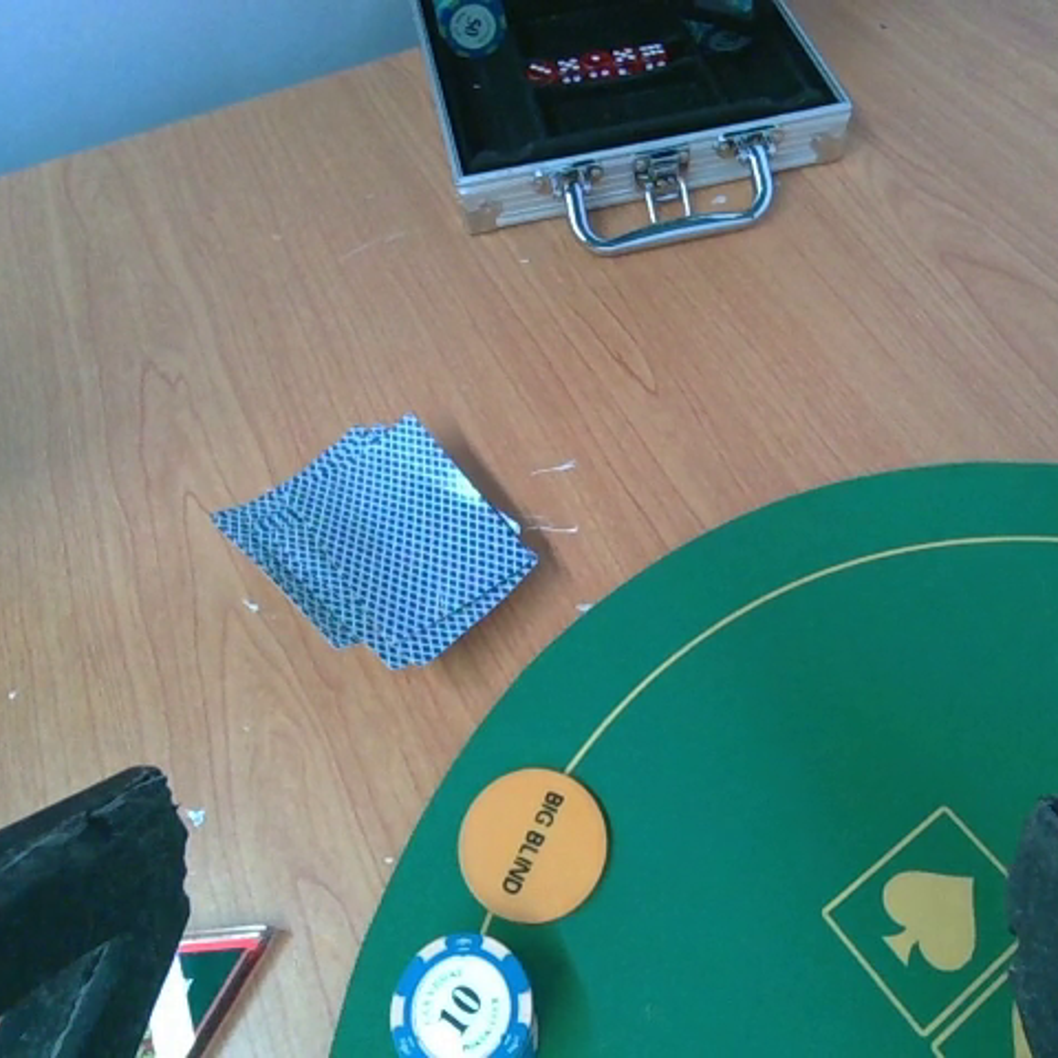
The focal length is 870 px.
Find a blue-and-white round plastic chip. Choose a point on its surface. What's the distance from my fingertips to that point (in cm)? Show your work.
Where the fingertips would meet: at (605, 818), depth ≈ 9.6 cm
Blue-and-white round plastic chip: at (463, 1001), depth ≈ 24.1 cm
Ahead = object depth - fingertip depth = 24.1 - 9.6 = 14.5 cm
Right of the fingertips ≈ -3.8 cm
Down from the fingertips ≈ 10.2 cm
Total distance = sqrt(ahead^2 + right^2 + down^2) = sqrt(14.5^2 + (-3.8)^2 + 10.2^2) = 18.1 cm
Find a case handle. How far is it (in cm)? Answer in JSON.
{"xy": [752, 148], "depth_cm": 43.2}
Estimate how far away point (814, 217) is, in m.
0.44
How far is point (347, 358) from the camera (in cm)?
40.8
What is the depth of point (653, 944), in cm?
26.7
